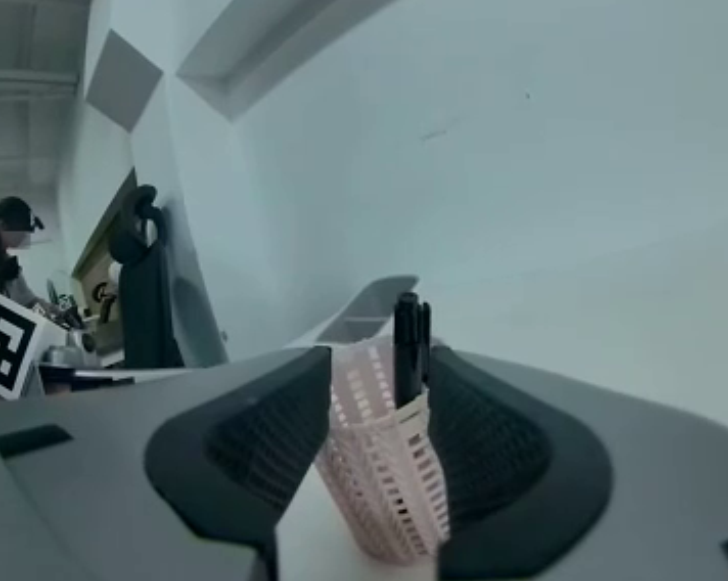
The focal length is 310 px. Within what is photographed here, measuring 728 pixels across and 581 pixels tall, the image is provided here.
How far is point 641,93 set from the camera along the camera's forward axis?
295 mm

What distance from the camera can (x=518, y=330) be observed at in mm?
338

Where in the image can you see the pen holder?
(391, 469)

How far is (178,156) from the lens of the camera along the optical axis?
0.71 metres

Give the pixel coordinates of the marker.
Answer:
[405, 342]

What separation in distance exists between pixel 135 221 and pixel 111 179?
110.8cm

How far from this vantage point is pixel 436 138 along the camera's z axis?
1.655ft

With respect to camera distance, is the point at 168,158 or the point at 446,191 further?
the point at 168,158

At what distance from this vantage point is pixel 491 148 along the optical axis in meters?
0.46

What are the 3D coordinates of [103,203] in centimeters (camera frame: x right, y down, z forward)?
(-160.1, -42.3, 153.2)

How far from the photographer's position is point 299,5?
54.0cm

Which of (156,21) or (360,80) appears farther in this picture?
(156,21)

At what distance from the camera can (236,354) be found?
0.81m

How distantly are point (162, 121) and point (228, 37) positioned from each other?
0.31m

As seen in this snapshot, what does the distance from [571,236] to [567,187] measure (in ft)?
0.27

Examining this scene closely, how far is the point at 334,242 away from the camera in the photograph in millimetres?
730

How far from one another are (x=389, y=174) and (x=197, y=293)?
0.60 meters

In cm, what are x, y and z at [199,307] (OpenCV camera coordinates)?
(-45.0, 6.4, 82.1)

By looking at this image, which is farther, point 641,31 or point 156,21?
point 156,21
